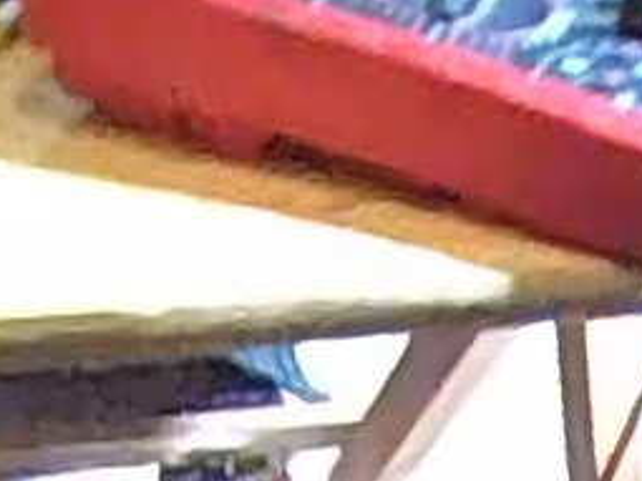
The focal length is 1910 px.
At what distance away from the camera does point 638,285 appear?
46.9 centimetres

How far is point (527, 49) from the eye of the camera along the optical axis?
471 mm

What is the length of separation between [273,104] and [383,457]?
730 millimetres

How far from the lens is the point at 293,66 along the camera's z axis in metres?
0.472

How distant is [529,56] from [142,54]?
97 mm

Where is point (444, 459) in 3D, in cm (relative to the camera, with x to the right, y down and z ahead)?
(7.6, 13.6, 118.2)

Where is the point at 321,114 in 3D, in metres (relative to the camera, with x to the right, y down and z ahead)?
(0.000, -0.031, 0.478)

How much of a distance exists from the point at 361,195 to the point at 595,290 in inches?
2.47

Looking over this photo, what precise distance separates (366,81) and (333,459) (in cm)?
75.5

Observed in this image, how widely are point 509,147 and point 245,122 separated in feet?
0.224

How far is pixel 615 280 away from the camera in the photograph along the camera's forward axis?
46.7cm

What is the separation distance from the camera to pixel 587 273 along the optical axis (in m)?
0.463

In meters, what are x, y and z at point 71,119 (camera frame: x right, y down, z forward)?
(-0.064, -0.031, 0.504)

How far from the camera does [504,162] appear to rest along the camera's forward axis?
47.0 centimetres

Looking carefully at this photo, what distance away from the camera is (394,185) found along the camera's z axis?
479 mm

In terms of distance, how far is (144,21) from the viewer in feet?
1.570

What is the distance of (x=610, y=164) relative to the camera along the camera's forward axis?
1.530ft
